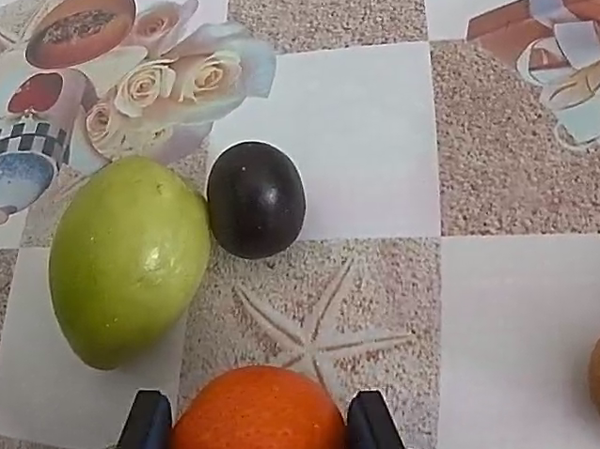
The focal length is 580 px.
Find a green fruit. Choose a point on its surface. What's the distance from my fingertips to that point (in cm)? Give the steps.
Where the fingertips would meet: pixel (258, 418), depth ≈ 12.9 cm
Green fruit: pixel (127, 260), depth ≈ 12.7 cm
Forward = object depth - fingertip depth = 12.7 - 12.9 = -0.2 cm
Right of the fingertips ≈ -2.9 cm
Down from the fingertips ≈ -3.6 cm
Total distance = √(forward² + right² + down²) = √((-0.2)² + (-2.9)² + (-3.6)²) = 4.6 cm
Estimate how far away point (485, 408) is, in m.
0.12
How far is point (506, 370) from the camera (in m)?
0.12
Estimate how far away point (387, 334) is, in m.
0.13
